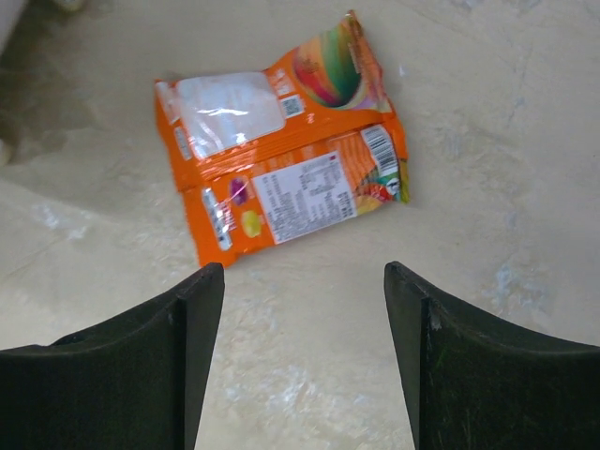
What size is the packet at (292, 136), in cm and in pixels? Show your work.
Physical size ≈ 16.0 cm
Edge pixels: (174, 179), (390, 102)
Size in the image = √((390 − 174)² + (179 − 102)²) = 229 px
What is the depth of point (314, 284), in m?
0.28
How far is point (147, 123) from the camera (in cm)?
27.1
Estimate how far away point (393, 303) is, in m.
0.14
